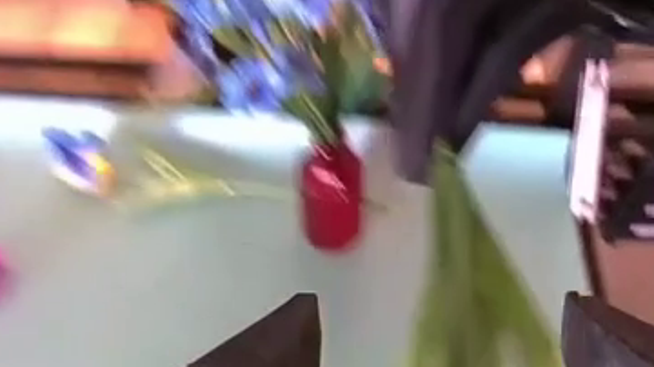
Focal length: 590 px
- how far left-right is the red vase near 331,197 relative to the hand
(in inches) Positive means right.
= -2.4
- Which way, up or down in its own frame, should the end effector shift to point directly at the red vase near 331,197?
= down
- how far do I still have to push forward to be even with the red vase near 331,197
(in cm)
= 35.9
